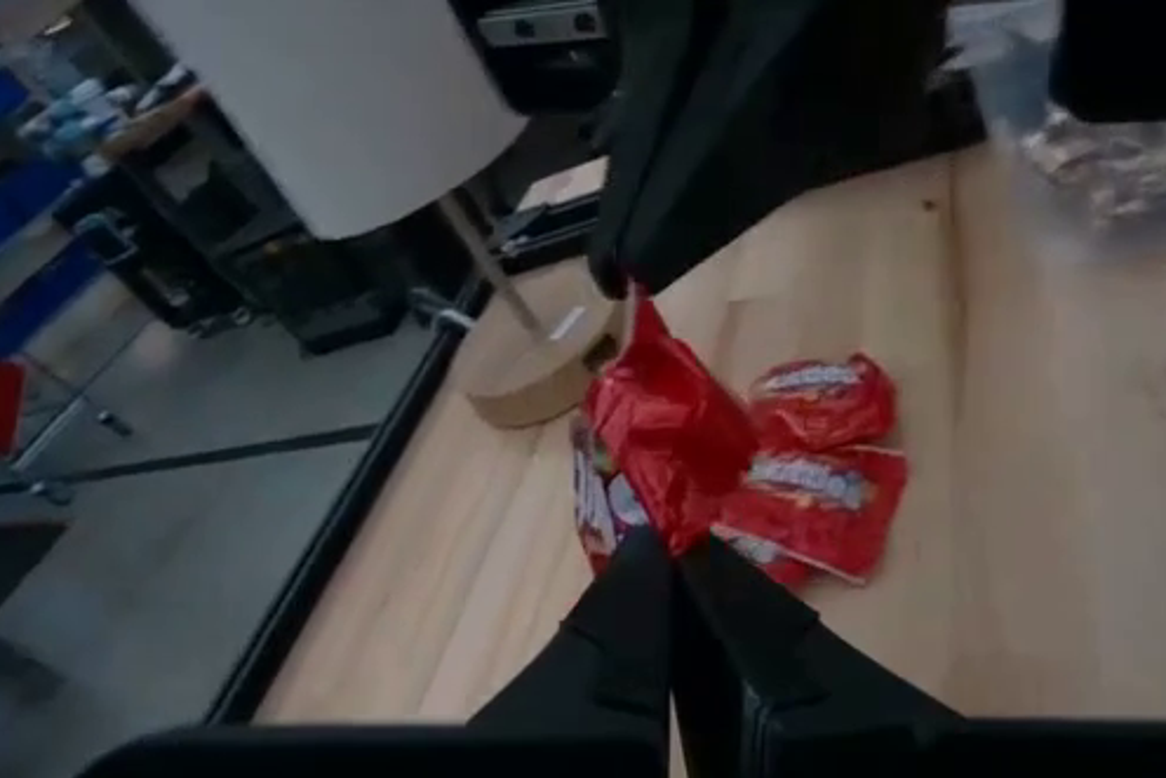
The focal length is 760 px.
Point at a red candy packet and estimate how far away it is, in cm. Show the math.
Location: (675, 433)
Edges: (614, 461), (712, 376)
Apparent span = sqrt((712 - 614)^2 + (461 - 376)^2) = 130 px
True span: about 1.7 cm
Distance from the camera = focal length * true span / apparent span = 760 * 1.7 / 130 = 9.9 cm
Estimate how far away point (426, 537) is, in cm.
49.9
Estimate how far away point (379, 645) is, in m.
0.448
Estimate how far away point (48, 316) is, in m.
4.137
